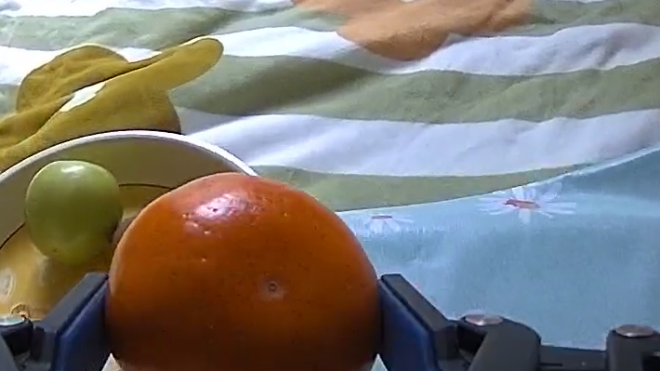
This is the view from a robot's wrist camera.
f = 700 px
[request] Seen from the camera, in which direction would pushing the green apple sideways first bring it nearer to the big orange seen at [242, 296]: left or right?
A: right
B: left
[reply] A: right
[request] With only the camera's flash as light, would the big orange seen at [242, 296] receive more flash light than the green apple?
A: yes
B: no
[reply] A: yes
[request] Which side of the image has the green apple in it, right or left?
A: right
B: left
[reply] B: left
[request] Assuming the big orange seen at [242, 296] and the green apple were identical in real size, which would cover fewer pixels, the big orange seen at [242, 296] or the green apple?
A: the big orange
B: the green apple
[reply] B: the green apple
